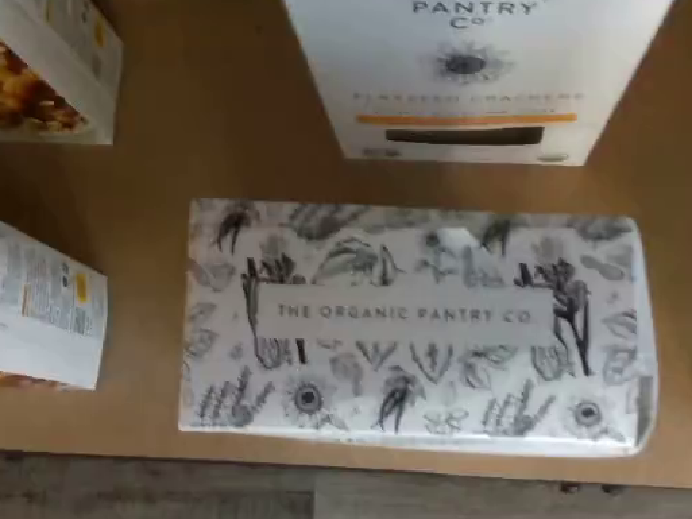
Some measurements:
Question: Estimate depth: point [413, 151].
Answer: 394mm

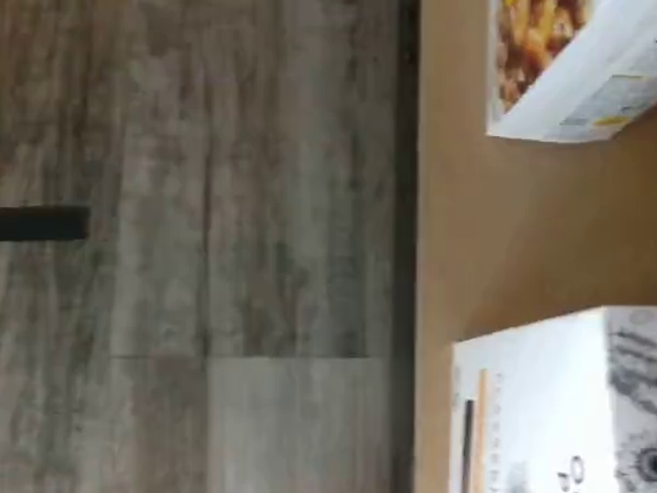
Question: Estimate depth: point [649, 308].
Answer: 192mm

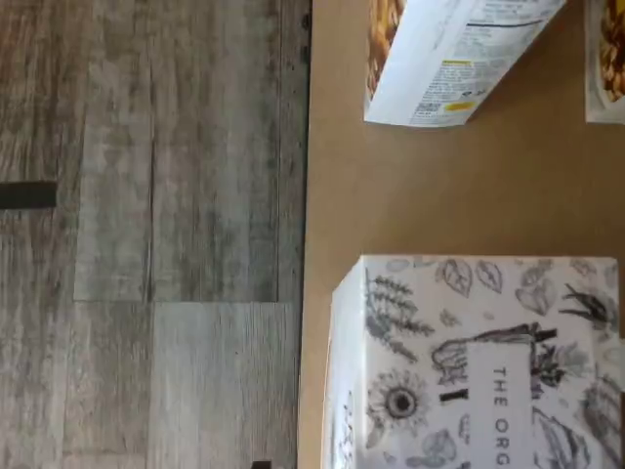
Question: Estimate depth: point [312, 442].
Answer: 316mm

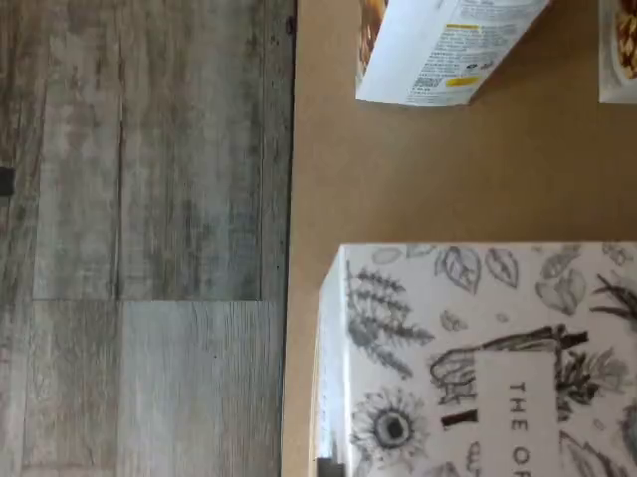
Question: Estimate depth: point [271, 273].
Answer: 371mm

